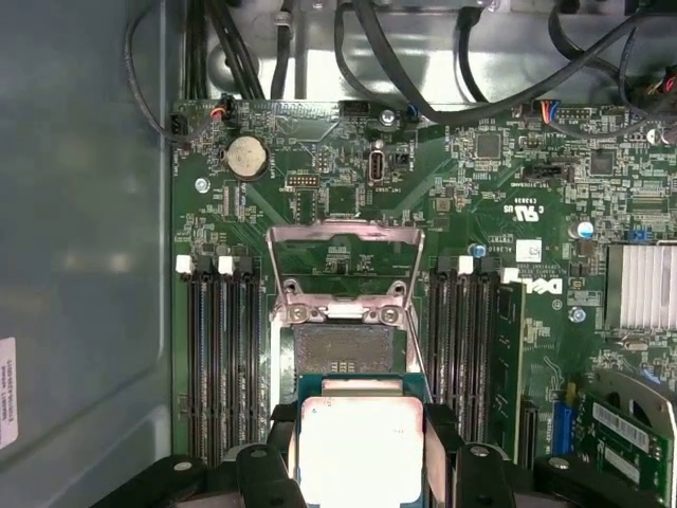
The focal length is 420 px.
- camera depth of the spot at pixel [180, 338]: 21.9 cm
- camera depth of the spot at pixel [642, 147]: 21.2 cm
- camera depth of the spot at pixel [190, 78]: 22.8 cm
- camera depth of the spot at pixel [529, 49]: 22.3 cm
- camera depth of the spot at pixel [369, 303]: 21.0 cm
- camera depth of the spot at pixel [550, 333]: 21.7 cm
